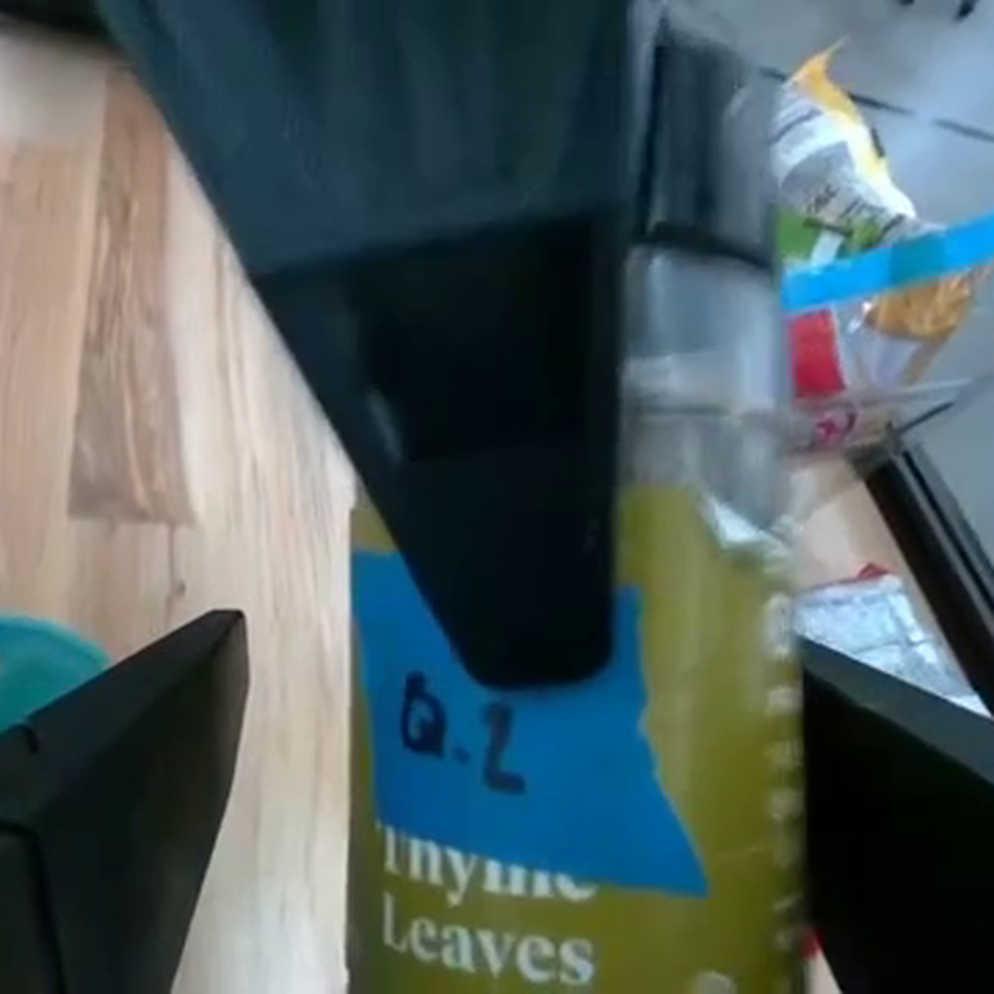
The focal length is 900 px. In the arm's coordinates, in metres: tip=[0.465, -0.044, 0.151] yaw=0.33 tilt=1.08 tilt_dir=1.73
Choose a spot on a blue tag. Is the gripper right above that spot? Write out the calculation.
Blue tag: pixel (473, 724)
Where the gripper would land: (491, 653)
Gap right in the image: about -0.014 m
Gap up in the image: about -0.024 m
Image right, in the arm's axes = (cos(yaw), sin(yaw)) = (cos(0.33), sin(0.33)) = (0.946, 0.324)
Image up, in the arm's axes = (-sin(yaw), cos(yaw)) = (-0.324, 0.946)
Move = gap right * image right + gap up * image up = -0.014 * (0.946, 0.324) + (-0.024) * (-0.324, 0.946) = (-0.005, -0.027) m
Goal = tip + move = (0.465, -0.044) + (-0.005, -0.027) = (0.460, -0.071) m
Length of the move = sqrt((-0.005)^2 + (-0.027)^2) = 0.027 m
Lined up (within 0.02 m)? 0.027 >= 0.02, so no
